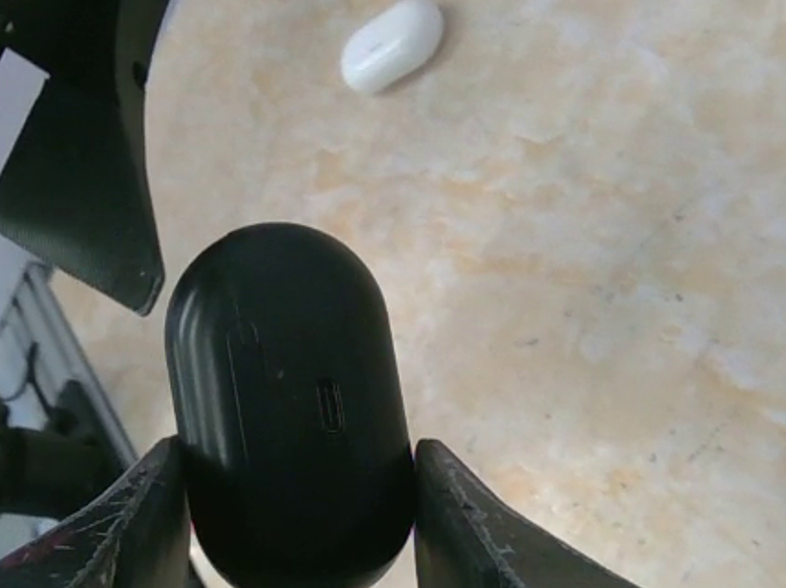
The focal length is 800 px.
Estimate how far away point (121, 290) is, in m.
0.22
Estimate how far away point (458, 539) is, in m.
0.10
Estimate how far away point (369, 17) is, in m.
0.48
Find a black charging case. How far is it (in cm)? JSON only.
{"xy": [292, 427], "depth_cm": 12.9}
